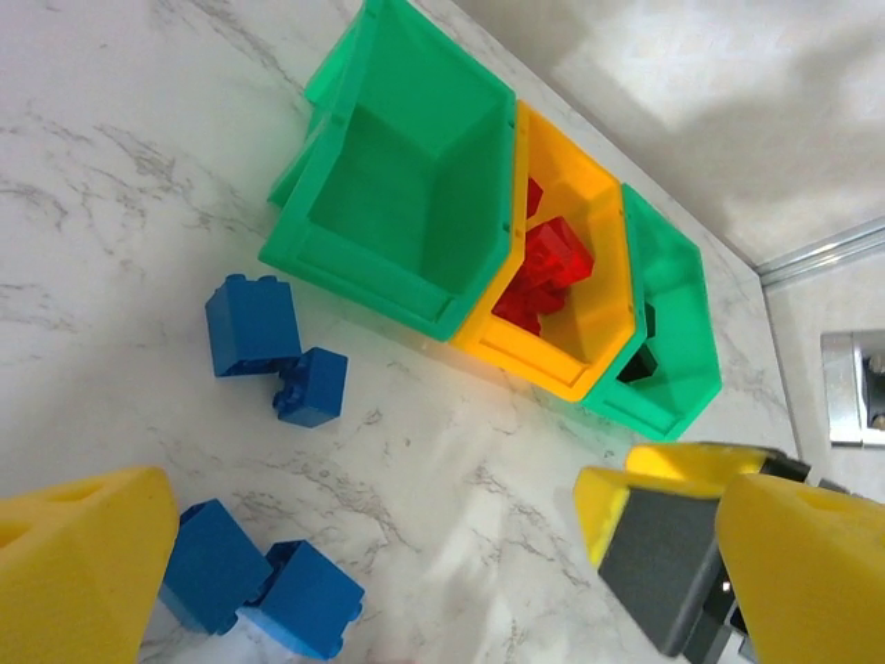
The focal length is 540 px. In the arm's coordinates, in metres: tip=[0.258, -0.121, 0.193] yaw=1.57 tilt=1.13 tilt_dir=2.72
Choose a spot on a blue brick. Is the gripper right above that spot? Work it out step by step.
Blue brick: at (216, 570)
Where the gripper would land: (158, 546)
Offset right in the image ≈ 0.015 m
Offset up in the image ≈ -0.009 m
Image right, in the arm's axes = (cos(yaw), sin(yaw)) = (cos(1.57), sin(1.57)) = (0.001, 1.000)
Image up, in the arm's axes = (-sin(yaw), cos(yaw)) = (-1.000, 0.001)
Move = offset right × image right + offset up × image up = 0.015 × (0.001, 1.000) + (-0.009) × (-1.000, 0.001) = (0.009, 0.015) m
New position = tip + move = (0.258, -0.121) + (0.009, 0.015) = (0.267, -0.106) m
Length of the move = √(0.009² + 0.015²) = 0.017 m
Lined up (within 0.02 m)? 0.017 < 0.02, so yes
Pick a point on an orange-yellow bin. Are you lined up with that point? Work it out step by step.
Orange-yellow bin: at (582, 338)
Where the gripper would land: (158, 546)
Offset right in the image ≈ 0.245 m
Offset up in the image ≈ 0.154 m
Image right, in the arm's axes = (cos(yaw), sin(yaw)) = (cos(1.57), sin(1.57)) = (0.001, 1.000)
Image up, in the arm's axes = (-sin(yaw), cos(yaw)) = (-1.000, 0.001)
Move = offset right × image right + offset up × image up = 0.245 × (0.001, 1.000) + 0.154 × (-1.000, 0.001) = (-0.154, 0.245) m
New position = tip + move = (0.258, -0.121) + (-0.154, 0.245) = (0.104, 0.124) m
Length of the move = √((-0.154)² + 0.245²) = 0.289 m
Lined up (within 0.02 m)? 0.289 ≥ 0.02, so no
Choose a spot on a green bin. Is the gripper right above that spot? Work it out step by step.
Green bin: at (392, 197)
Where the gripper would land: (158, 546)
Offset right in the image ≈ 0.100 m
Offset up in the image ≈ 0.232 m
Image right, in the arm's axes = (cos(yaw), sin(yaw)) = (cos(1.57), sin(1.57)) = (0.001, 1.000)
Image up, in the arm's axes = (-sin(yaw), cos(yaw)) = (-1.000, 0.001)
Move = offset right × image right + offset up × image up = 0.100 × (0.001, 1.000) + 0.232 × (-1.000, 0.001) = (-0.232, 0.100) m
New position = tip + move = (0.258, -0.121) + (-0.232, 0.100) = (0.026, -0.021) m
Length of the move = √((-0.232)² + 0.100²) = 0.253 m
Lined up (within 0.02 m)? 0.253 ≥ 0.02, so no
